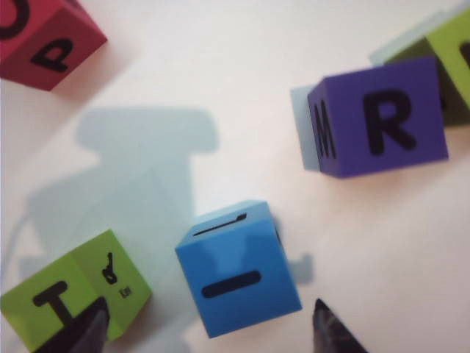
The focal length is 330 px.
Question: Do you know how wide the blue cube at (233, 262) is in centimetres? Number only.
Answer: 5.0

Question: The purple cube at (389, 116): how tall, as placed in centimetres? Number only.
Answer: 5.1

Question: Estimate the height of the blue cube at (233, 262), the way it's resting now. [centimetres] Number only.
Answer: 5.1

